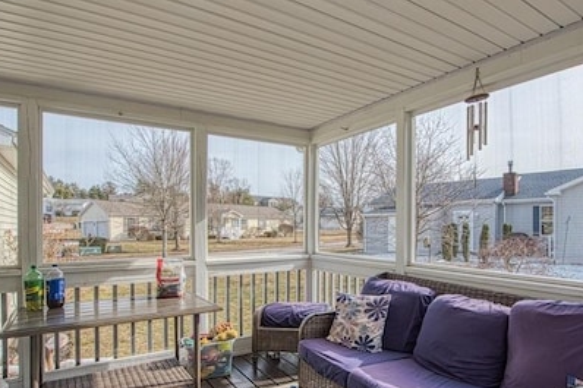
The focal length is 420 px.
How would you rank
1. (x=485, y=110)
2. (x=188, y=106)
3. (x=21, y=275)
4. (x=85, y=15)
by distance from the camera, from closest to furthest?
(x=85, y=15) → (x=485, y=110) → (x=21, y=275) → (x=188, y=106)

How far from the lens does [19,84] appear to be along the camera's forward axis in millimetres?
3690

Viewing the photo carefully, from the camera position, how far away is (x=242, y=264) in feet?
14.9

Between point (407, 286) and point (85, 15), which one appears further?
point (407, 286)

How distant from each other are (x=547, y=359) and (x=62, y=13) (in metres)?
3.14

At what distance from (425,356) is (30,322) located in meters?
2.59

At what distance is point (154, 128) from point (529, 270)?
3.53m

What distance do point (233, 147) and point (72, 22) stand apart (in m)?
2.22

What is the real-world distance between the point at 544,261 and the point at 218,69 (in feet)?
8.72

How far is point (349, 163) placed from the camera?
458cm

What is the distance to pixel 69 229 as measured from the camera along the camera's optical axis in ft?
12.6

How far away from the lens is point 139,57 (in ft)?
10.2

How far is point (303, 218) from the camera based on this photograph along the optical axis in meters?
5.05

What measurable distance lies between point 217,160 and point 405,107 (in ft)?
6.62

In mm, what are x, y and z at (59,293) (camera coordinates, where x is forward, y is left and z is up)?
(3374, 1778, -787)

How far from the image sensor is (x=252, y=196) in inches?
188

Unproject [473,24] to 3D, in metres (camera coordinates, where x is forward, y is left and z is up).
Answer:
(2.44, -1.07, 0.98)

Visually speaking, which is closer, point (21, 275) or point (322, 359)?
point (322, 359)

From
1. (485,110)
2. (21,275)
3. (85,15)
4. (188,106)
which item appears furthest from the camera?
(188,106)

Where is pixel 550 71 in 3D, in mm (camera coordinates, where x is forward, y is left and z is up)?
(2582, -1649, 776)

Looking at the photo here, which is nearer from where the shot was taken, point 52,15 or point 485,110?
point 52,15

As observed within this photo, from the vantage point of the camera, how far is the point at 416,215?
140 inches

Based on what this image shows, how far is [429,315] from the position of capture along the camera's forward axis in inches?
104
